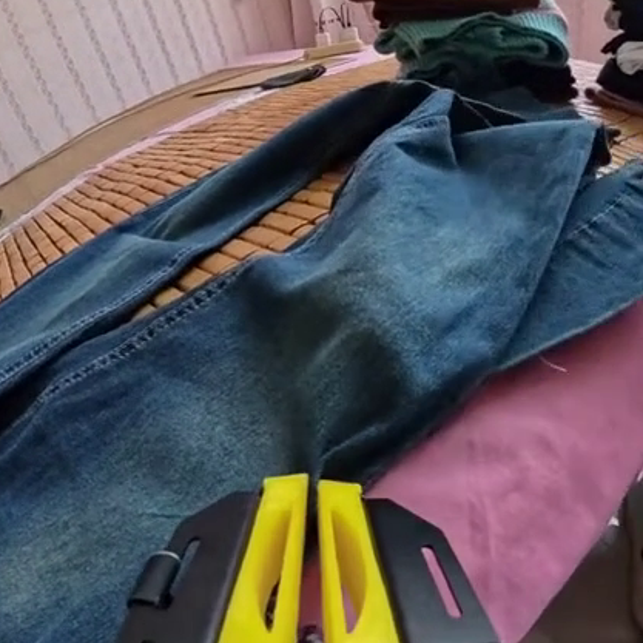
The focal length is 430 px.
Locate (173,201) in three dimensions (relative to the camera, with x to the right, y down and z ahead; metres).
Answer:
(-0.223, -0.196, 0.663)

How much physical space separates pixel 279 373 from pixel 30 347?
25.1 cm

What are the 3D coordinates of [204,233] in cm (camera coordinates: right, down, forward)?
(-13.8, -11.0, 52.5)

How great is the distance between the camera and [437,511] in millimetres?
216

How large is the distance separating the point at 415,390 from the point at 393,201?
0.610 ft

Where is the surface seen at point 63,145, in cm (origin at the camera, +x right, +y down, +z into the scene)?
(-126.6, -99.1, 199.9)

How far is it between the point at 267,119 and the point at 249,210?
21.46 inches

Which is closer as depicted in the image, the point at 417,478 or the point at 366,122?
the point at 417,478

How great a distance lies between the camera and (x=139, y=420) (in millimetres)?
289

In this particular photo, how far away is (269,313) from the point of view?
332mm

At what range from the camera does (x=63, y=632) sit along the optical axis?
0.172 m

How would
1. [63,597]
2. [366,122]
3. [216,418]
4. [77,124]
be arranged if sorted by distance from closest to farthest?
1. [63,597]
2. [216,418]
3. [366,122]
4. [77,124]

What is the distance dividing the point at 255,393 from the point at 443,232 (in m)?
0.194

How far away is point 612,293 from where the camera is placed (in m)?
0.287

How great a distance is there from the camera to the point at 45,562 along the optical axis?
0.215 m

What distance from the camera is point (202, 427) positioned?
271mm

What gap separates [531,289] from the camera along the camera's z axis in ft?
0.959

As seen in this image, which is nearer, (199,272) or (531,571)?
(531,571)

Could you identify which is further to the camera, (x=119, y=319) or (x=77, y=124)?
(x=77, y=124)

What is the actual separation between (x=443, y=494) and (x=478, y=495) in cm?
2.1

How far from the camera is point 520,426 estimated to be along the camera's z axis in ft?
0.815

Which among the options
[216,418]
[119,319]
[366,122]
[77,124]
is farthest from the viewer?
[77,124]

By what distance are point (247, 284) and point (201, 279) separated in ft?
0.324
